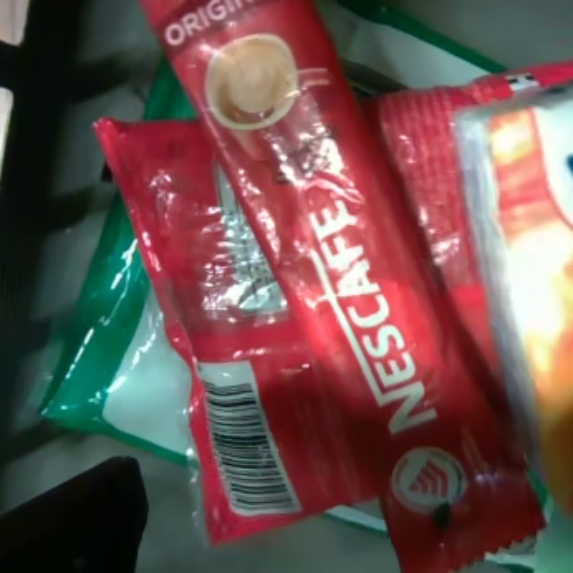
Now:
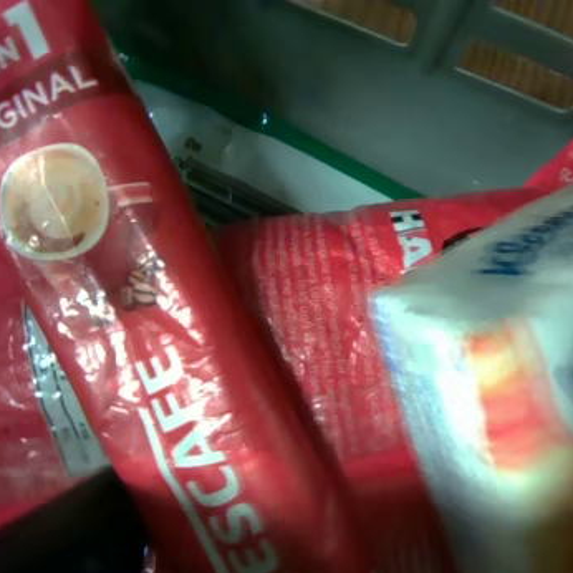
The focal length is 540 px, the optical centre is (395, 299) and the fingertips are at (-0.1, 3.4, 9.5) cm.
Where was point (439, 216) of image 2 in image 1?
[551, 75]
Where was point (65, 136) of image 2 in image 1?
[265, 27]
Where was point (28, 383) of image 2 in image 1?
[220, 236]
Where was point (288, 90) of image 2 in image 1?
out of view
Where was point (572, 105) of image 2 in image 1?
out of view
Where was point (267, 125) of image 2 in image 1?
[386, 16]
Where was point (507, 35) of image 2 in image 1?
out of view
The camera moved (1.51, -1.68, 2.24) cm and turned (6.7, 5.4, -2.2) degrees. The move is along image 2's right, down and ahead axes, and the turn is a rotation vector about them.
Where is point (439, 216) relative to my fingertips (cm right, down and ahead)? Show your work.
Same point in image 1: (551, 75)
Lens distortion: small
Without the rotation = (551, 75) rotated by (-6.7, -5.4, 2.2) degrees = (499, 155)
Disparity in y = 155 - 216 = -61 px
Pixels from centre = 155 - 299 = -144 px
Depth = (focal length * move down - pixels from centre * move ahead) / disparity = (540 * (-1.68) - (-144) * 2.24) / (-61) = (-907.2 - (-322.56)) / (-61) = -584.64 / (-61) = 9.6 cm
Right of the camera = (x - centre x) * depth / focal length = (439 - 395) * 9.6 / 540 = 0.8 cm
Down from the camera = (y - centre y) * depth / focal length = (216 - 299) * 9.6 / 540 = -1.5 cm
Offset = (right, down, depth) - fingertips = (0.8, -1.5, 9.6) - (-0.1, 3.4, 9.5) = (0.9, -4.9, 0.1) cm
Between the fingers? no
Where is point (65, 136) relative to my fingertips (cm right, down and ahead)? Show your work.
Same point in image 1: (265, 27)
Lens distortion: small
Without the rotation = (265, 27) rotated by (-6.7, -5.4, 2.2) degrees = (227, 91)
Disparity in x = 227 - 65 = 162 px
Pixels from centre = 227 - 395 = -168 px
Depth = (focal length * move right - pixels from centre * move ahead) / disparity = (540 * 1.51 - (-168) * 2.24) / 162 = (815.4 - (-376.32)) / 162 = 1191.72 / 162 = 7.4 cm
Right of the camera = (x - centre x) * depth / focal length = (65 - 395) * 7.4 / 540 = -4.5 cm
Down from the camera = (y - centre y) * depth / focal length = (136 - 299) * 7.4 / 540 = -2.2 cm
Offset = (right, down, depth) - fingertips = (-4.5, -2.2, 7.4) - (-0.1, 3.4, 9.5) = (-4.4, -5.6, -2.1) cm
Between the fingers? no
